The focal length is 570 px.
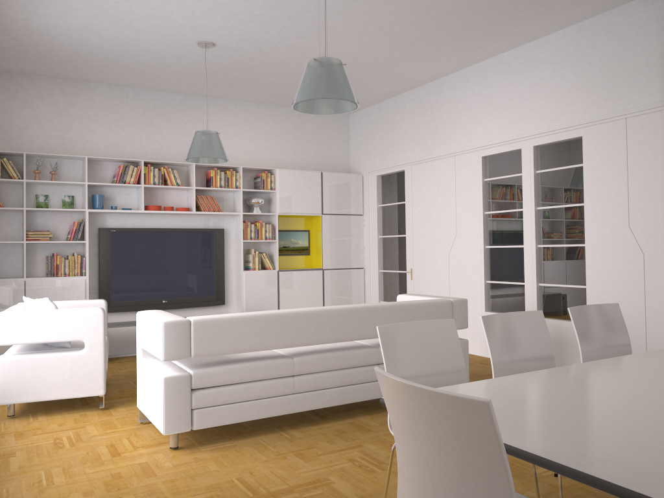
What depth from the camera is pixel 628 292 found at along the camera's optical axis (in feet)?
17.2

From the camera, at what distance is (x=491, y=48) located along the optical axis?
6.38m

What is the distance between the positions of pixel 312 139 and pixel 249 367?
565 cm

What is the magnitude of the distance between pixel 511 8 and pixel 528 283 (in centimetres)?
280

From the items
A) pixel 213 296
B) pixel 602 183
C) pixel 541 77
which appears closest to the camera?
pixel 602 183

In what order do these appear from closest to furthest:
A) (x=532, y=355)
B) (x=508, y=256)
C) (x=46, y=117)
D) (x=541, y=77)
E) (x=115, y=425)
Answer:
(x=532, y=355), (x=115, y=425), (x=541, y=77), (x=508, y=256), (x=46, y=117)

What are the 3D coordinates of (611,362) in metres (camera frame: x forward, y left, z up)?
(2.78, -1.36, -0.61)

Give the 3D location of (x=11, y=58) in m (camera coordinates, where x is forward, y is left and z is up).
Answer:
(6.46, 3.60, 2.01)

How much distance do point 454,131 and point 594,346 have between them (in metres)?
4.32

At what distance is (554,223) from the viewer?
19.7 ft

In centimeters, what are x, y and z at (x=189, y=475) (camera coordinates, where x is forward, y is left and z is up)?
(331, 82, -137)

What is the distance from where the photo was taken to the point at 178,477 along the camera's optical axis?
3.28m

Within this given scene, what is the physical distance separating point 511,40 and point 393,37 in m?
1.28

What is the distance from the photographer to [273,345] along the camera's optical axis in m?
4.04

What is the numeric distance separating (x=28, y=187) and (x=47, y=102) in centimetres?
111

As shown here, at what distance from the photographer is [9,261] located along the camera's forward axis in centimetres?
683

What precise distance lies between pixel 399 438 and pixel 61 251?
645 centimetres

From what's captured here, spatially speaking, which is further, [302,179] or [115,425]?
[302,179]

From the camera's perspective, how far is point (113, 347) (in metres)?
7.38

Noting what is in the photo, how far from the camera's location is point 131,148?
7650 mm

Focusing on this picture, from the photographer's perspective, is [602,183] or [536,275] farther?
[536,275]

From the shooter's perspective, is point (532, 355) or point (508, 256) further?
point (508, 256)

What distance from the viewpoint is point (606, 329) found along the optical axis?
3502 mm
